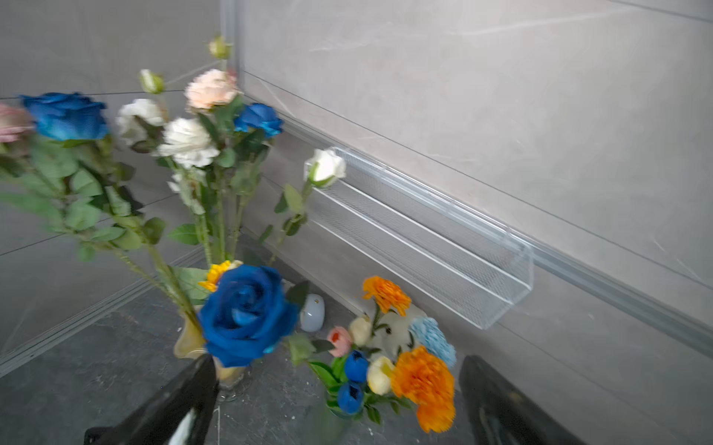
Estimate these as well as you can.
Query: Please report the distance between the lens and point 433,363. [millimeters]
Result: Around 290 millimeters
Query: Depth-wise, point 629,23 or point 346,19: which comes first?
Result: Point 629,23
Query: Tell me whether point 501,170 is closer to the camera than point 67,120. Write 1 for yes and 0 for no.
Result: 0
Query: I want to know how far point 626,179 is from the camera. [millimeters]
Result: Around 357 millimeters
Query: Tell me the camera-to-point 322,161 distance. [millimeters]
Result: Around 396 millimeters
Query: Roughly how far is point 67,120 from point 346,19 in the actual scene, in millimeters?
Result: Around 444 millimeters
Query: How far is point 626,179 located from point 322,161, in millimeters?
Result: Around 443 millimeters
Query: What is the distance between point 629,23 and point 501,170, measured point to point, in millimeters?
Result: Around 205 millimeters
